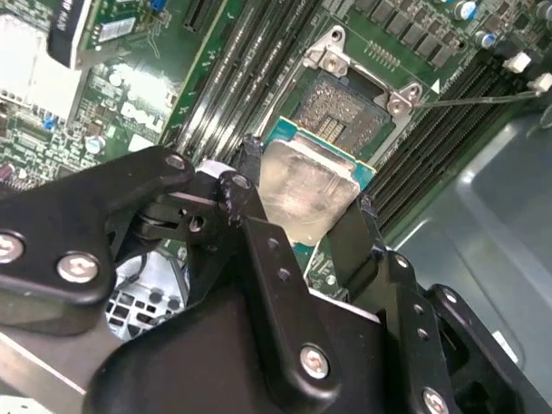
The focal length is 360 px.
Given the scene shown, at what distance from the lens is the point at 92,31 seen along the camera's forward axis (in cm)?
12.8

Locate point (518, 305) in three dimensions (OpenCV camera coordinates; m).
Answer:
(0.113, 0.046, 0.165)

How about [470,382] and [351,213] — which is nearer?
[470,382]

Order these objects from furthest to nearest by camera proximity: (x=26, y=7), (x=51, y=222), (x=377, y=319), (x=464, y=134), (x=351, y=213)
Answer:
(x=464, y=134), (x=26, y=7), (x=351, y=213), (x=377, y=319), (x=51, y=222)

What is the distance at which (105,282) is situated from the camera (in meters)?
0.062

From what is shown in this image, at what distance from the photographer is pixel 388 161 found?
230 mm

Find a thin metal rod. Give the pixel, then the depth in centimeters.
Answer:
(472, 101), 20.7 centimeters

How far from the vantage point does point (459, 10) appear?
0.180 m

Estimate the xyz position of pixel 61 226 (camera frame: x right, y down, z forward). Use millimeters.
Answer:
(-39, 4, 66)

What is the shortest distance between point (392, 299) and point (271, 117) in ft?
0.477

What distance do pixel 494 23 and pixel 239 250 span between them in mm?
191

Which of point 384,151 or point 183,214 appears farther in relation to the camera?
point 384,151

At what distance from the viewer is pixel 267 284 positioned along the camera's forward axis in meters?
0.073

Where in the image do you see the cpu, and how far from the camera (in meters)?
[307, 194], 0.145 meters

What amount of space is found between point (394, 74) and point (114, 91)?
6.31 inches

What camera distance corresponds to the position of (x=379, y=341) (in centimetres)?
8.5

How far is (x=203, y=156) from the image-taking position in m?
0.225

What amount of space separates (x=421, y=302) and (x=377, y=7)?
151mm

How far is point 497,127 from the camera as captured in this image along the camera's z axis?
219 mm
